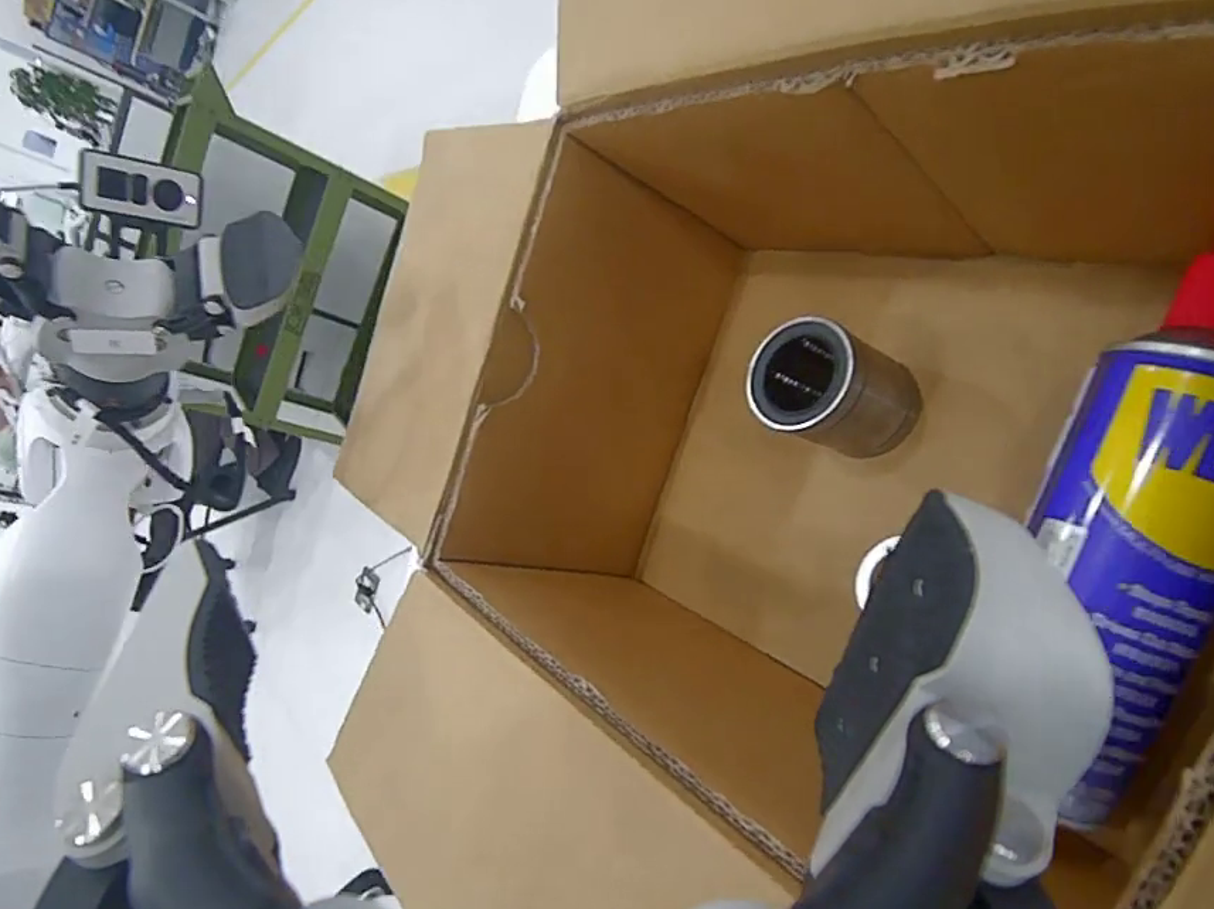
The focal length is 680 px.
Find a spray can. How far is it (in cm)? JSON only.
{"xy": [1169, 500], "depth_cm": 19.3}
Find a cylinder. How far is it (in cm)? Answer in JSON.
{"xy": [829, 388], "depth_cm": 28.3}
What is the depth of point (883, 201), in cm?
28.1
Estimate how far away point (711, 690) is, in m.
0.298
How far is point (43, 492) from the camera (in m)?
0.428
